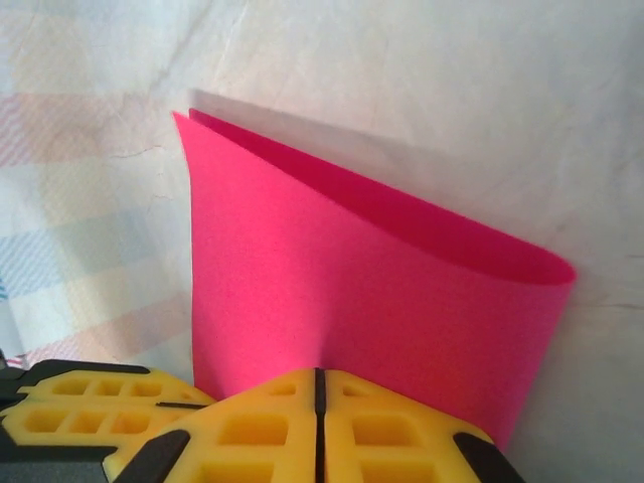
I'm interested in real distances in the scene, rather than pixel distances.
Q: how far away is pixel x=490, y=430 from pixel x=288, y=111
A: About 6.9 cm
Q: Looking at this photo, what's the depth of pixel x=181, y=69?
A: About 10.1 cm
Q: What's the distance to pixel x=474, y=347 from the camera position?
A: About 6.3 cm
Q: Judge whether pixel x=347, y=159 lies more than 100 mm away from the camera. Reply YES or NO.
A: NO
